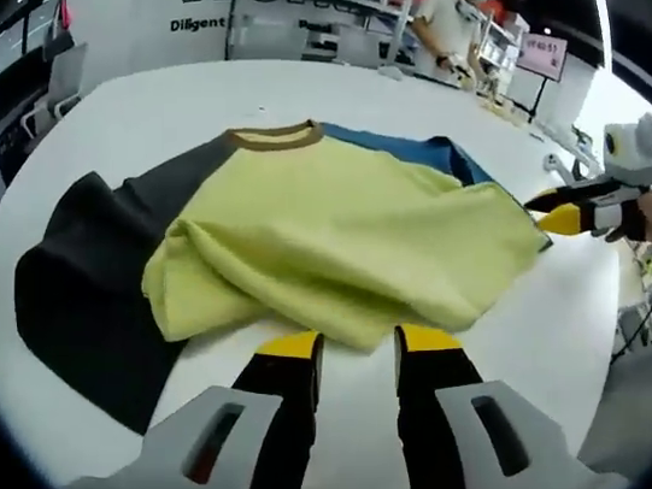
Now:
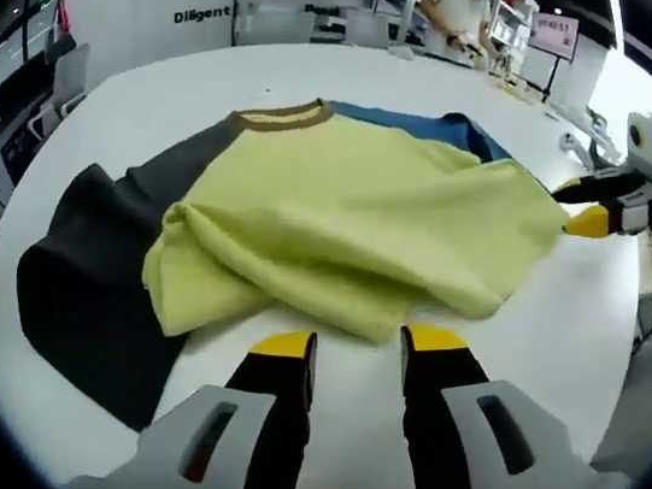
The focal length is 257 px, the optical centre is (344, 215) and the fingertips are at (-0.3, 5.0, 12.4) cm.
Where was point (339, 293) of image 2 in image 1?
[331, 307]
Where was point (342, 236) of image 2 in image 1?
[335, 255]
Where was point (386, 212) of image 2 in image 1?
[375, 232]
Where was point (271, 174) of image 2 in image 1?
[265, 193]
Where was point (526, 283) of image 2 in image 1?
[505, 298]
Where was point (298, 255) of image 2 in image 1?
[295, 271]
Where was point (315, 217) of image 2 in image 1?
[309, 235]
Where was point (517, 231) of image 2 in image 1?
[497, 250]
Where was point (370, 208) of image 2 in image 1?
[360, 228]
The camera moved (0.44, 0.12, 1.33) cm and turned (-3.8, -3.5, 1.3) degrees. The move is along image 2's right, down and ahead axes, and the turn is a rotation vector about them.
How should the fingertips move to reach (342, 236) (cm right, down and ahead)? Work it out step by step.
Same point in image 1: (335, 255)
Lens distortion: small
Without the rotation = (335, 255) rotated by (3.8, 3.5, -1.3) degrees = (351, 238)
Disparity in x = 351 - 342 = 9 px, too small to triangulate
Depth by eye ~ 13.0 cm
Right of the camera = (x - centre x) * depth / focal length = (342 - 344) * 13.0 / 257 = -0.1 cm
Down from the camera = (y - centre y) * depth / focal length = (236 - 215) * 13.0 / 257 = 1.1 cm
From the fingertips = (right, down, depth) - fingertips = (-0.1, 1.1, 13.0) - (-0.3, 5.0, 12.4) = (0.2, -3.9, 0.6) cm
Between the fingers? no
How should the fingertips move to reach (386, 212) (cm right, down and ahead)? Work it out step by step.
Same point in image 1: (375, 232)
Lens distortion: small
Without the rotation = (375, 232) rotated by (3.8, 3.5, -1.3) degrees = (391, 214)
Disparity in x = 391 - 386 = 5 px, too small to triangulate
Depth by eye ~ 16.7 cm
Right of the camera = (x - centre x) * depth / focal length = (386 - 344) * 16.7 / 257 = 2.7 cm
Down from the camera = (y - centre y) * depth / focal length = (212 - 215) * 16.7 / 257 = -0.2 cm
From the fingertips = (right, down, depth) - fingertips = (2.7, -0.2, 16.7) - (-0.3, 5.0, 12.4) = (3.0, -5.2, 4.3) cm
Between the fingers? no
